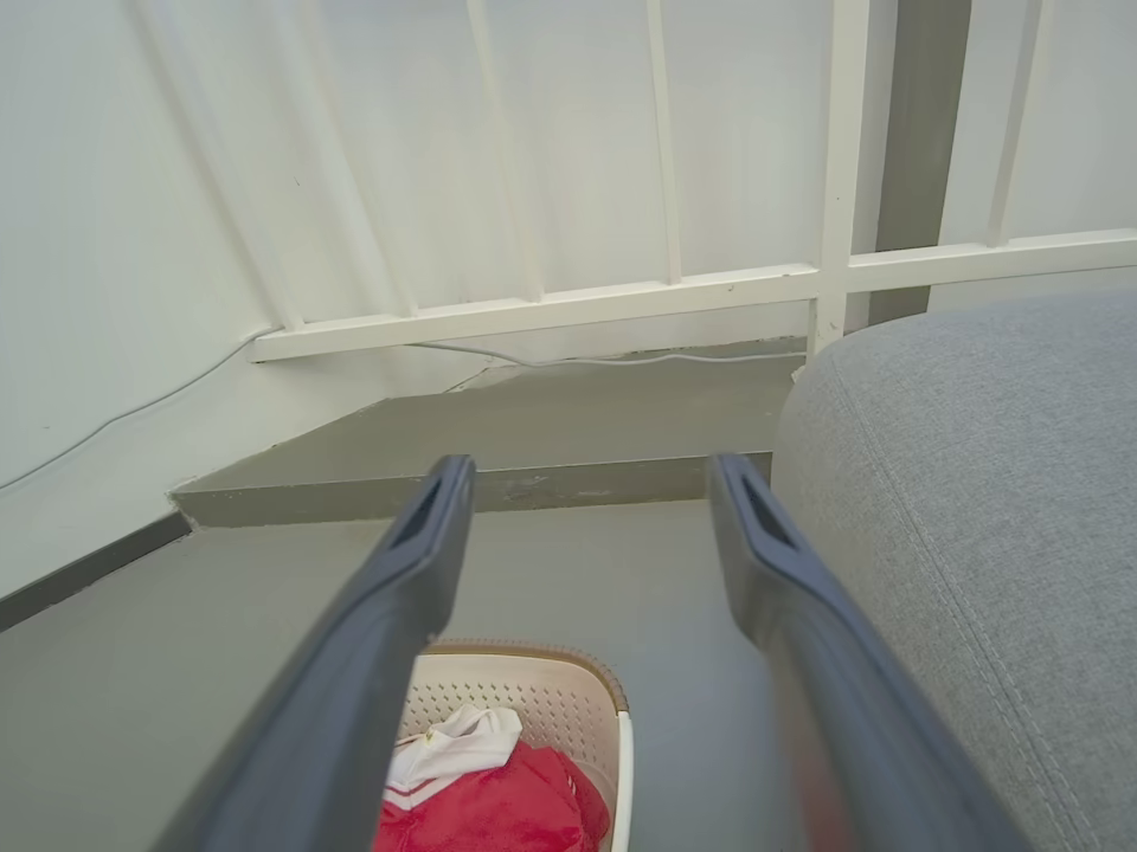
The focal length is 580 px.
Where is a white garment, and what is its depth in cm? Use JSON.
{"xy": [467, 743], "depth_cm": 44.2}
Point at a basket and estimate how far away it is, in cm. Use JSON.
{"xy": [546, 682], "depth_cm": 47.2}
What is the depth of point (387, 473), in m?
0.836
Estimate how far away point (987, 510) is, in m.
0.267
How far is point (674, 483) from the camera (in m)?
0.772
